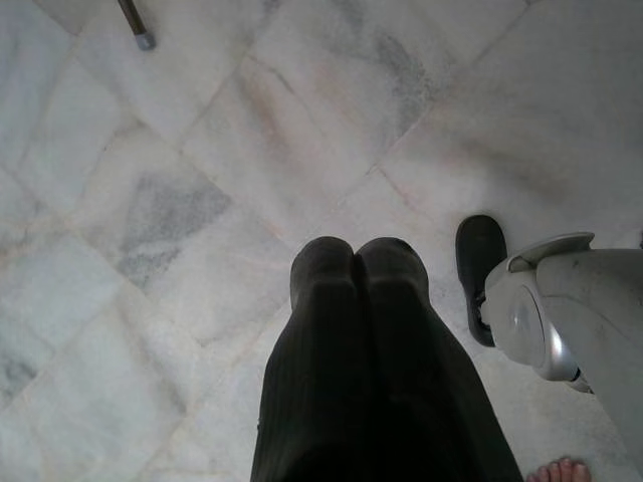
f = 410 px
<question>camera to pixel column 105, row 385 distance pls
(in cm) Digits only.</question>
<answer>76.9</answer>
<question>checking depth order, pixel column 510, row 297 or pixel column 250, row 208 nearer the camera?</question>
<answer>pixel column 510, row 297</answer>
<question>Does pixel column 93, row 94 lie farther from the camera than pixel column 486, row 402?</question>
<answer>Yes</answer>
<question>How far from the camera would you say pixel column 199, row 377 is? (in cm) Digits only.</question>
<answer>72.0</answer>
